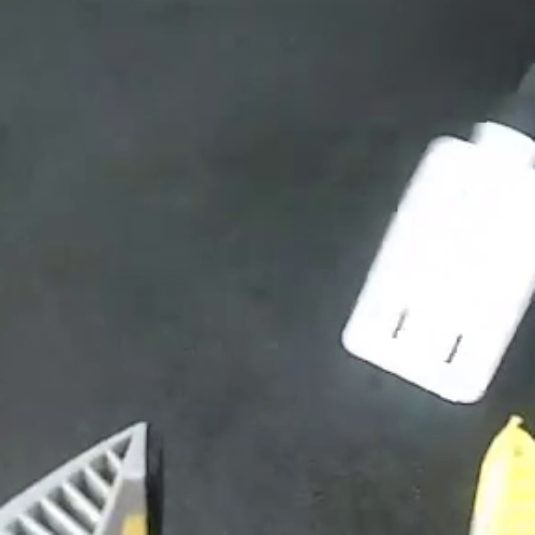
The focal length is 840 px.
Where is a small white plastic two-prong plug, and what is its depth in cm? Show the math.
Location: (465, 255)
Edges: (393, 222), (533, 289)
Size in pixels = sqrt((533 - 393)^2 + (289 - 222)^2) = 155 px
Actual size ≈ 3.1 cm
Distance from the camera = focal length * actual size / size in pixels = 840 * 3.1 / 155 = 16.8 cm
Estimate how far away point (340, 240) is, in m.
0.191
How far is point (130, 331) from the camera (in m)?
0.198
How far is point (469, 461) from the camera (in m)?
0.188
